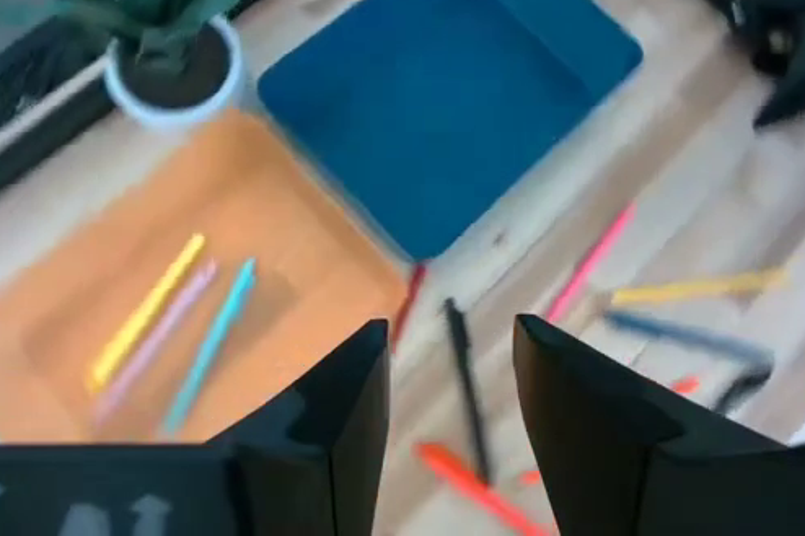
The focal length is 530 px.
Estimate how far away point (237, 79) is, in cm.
37.1
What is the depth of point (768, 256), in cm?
45.5
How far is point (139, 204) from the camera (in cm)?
40.2
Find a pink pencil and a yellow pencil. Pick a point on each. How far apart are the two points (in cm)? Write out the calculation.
Pink pencil: pixel (111, 398), depth ≈ 38.5 cm
Yellow pencil: pixel (123, 342), depth ≈ 39.2 cm
Difference across the image ≈ 4.0 cm
Depth difference = 39.2 − 38.5 = 0.7 cm
Straight-line distance = √(difference across the image² + depth difference²) = √(4.0² + 0.7²) = 4.1 cm
